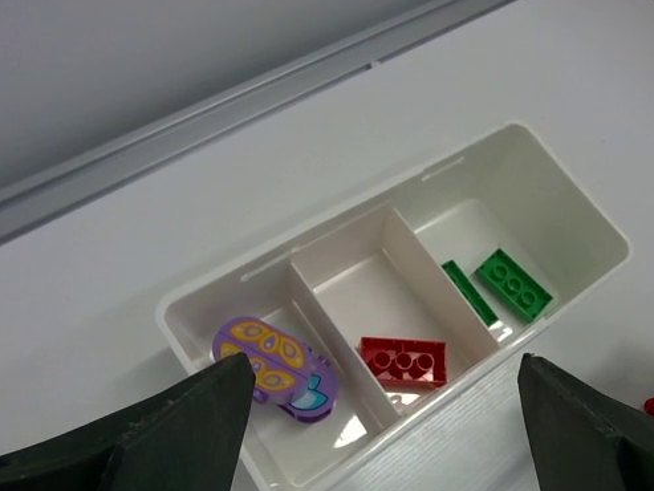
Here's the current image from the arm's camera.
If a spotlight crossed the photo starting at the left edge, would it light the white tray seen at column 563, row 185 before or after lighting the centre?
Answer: after
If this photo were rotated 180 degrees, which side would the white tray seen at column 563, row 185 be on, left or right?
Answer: left
